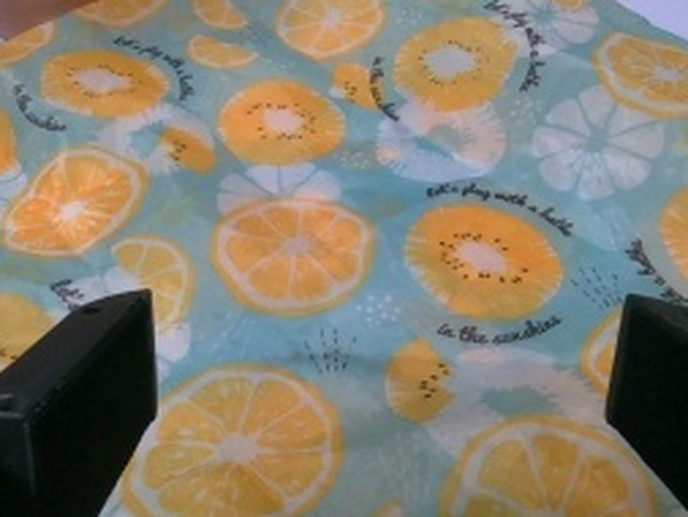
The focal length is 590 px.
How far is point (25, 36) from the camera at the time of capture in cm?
24.0

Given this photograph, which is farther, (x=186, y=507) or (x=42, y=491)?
(x=186, y=507)

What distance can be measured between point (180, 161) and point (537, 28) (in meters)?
0.154

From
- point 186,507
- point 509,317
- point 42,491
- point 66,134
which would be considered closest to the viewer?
point 42,491

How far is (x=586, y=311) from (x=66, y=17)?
23.5 cm

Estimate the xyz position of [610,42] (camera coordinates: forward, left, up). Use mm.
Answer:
(242, -106, 86)

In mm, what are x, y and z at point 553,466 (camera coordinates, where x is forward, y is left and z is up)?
(140, -50, -50)

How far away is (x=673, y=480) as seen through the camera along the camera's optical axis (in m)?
0.085

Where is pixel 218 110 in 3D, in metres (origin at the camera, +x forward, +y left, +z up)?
(0.229, 0.049, 0.057)

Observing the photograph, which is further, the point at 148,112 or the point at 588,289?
the point at 148,112

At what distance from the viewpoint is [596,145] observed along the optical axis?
0.213m

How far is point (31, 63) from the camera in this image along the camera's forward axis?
234 millimetres

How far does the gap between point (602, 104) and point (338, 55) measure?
105 millimetres

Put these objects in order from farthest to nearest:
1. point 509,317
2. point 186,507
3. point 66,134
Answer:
point 66,134 → point 509,317 → point 186,507

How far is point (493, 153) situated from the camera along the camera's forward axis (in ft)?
0.712

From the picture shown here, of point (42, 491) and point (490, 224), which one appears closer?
point (42, 491)

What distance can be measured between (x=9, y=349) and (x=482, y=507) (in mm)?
133

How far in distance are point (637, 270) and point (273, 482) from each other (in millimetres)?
125

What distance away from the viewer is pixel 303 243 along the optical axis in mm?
189

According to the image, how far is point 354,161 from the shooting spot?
0.215 m

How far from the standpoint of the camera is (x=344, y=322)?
170 mm

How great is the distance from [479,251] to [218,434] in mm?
97

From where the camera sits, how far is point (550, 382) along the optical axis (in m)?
0.155
